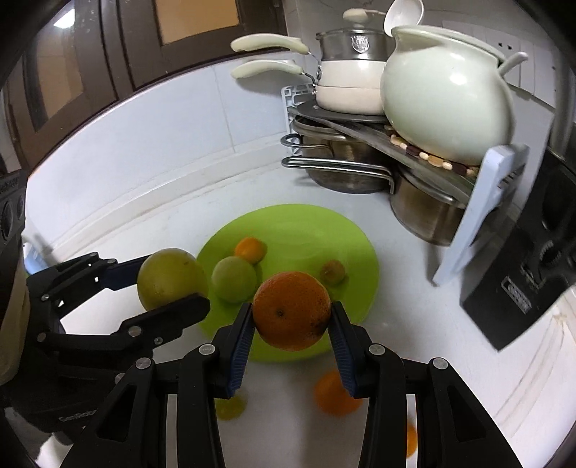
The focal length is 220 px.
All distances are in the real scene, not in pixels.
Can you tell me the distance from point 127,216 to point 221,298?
361 mm

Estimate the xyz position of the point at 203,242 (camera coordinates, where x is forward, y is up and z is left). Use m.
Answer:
(0.326, 0.008, 0.137)

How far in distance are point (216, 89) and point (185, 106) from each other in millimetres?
69

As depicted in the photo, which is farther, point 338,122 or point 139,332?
point 338,122

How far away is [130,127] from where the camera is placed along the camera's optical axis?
0.304 metres

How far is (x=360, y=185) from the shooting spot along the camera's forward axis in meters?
0.342

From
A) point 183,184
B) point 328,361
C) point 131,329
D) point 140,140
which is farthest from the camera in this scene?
point 183,184

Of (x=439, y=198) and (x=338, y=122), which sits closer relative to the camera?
(x=439, y=198)

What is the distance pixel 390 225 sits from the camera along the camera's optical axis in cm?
30.2

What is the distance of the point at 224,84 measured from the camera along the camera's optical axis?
331mm

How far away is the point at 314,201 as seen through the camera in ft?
1.187

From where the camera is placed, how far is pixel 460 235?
153 millimetres

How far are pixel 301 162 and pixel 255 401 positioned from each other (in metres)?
0.318

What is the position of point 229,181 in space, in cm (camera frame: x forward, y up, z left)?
(44.8, 14.1, 13.3)

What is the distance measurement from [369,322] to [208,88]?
467 millimetres

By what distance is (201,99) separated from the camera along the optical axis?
1.100 feet

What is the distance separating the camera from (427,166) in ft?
0.561

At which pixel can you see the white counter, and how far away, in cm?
(414,324), 19.8 cm
